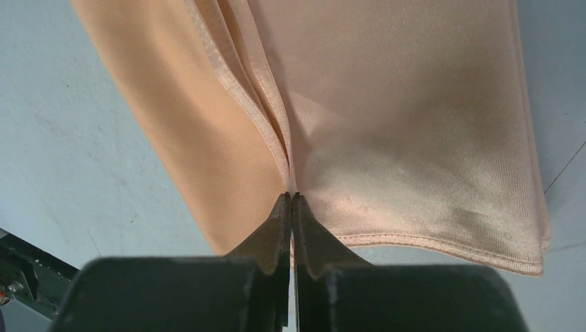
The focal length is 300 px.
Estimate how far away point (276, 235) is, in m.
0.09
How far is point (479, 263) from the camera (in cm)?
14.4
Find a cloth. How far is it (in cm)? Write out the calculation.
Pixel: (345, 100)
Opposite edges: (148, 137), (532, 137)
Size in the image = 532 - 148 = 384 px
Real size ≈ 17.9 cm
Depth = focal length × real size / size in the image = 300 × 17.9 / 384 = 14.0 cm
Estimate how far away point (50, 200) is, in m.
0.25
